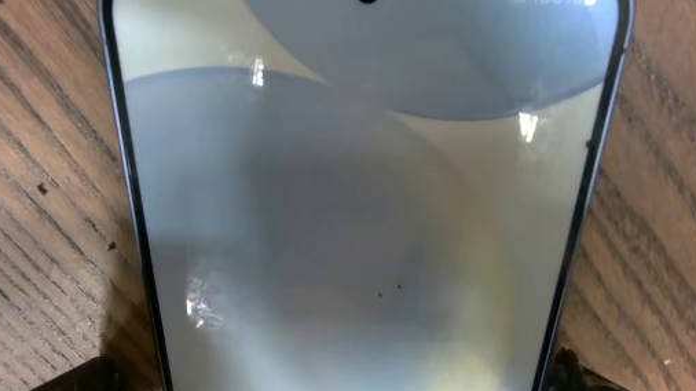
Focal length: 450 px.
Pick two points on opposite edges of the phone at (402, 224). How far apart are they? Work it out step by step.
True size ≈ 8.3 cm
Opposite edges: (135, 224), (581, 224)
Size in pixels = 581 − 135 = 446 px
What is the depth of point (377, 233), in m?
0.081
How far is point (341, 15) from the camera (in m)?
0.068
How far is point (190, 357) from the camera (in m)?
0.091
